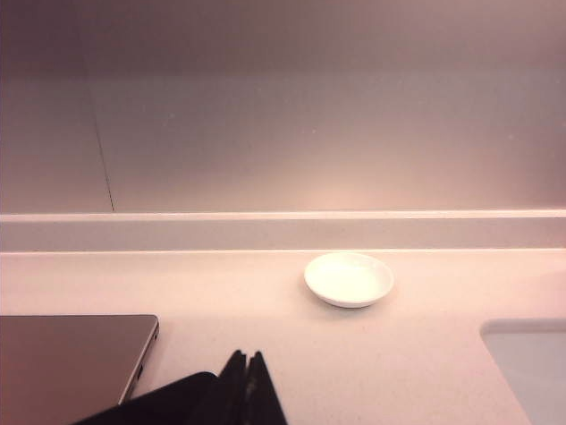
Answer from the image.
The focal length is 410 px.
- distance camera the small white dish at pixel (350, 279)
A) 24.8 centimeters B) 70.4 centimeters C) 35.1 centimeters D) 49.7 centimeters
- D) 49.7 centimeters
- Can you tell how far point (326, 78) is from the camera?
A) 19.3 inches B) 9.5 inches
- A) 19.3 inches
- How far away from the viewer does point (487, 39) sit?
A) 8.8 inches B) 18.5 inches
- B) 18.5 inches
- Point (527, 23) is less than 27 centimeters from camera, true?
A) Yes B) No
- B) No
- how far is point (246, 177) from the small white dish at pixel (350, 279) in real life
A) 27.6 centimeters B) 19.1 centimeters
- B) 19.1 centimeters
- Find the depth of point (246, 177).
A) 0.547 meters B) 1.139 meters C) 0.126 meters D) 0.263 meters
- A) 0.547 meters
